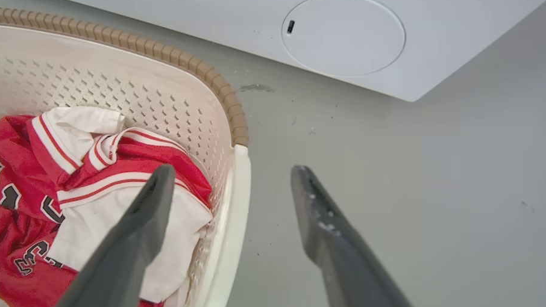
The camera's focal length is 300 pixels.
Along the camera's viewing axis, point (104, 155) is 27.1 cm out.
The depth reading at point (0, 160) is 26.4 cm.
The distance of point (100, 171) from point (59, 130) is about 6.3 cm.
